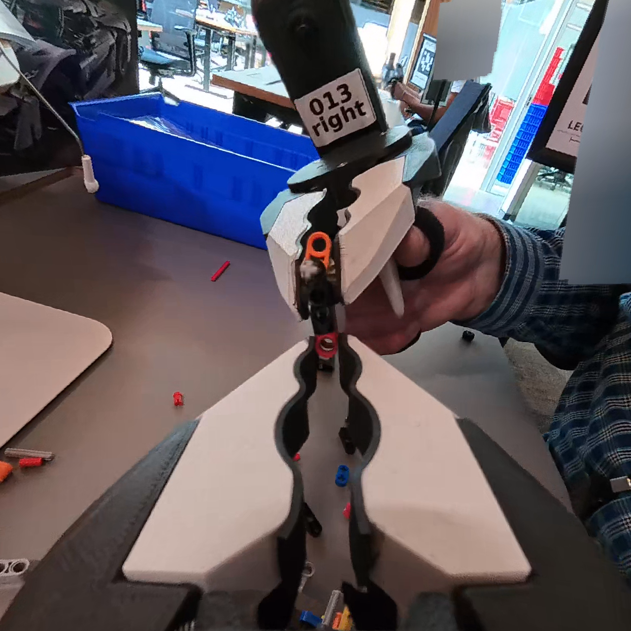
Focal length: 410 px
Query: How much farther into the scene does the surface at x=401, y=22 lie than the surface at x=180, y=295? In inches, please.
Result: 200.3 inches
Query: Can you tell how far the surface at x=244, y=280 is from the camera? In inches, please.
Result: 18.2 inches
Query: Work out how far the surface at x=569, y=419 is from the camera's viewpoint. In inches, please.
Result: 12.6 inches
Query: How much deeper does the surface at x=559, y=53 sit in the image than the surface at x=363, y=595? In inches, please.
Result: 167.3 inches
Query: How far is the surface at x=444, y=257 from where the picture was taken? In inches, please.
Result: 9.7 inches
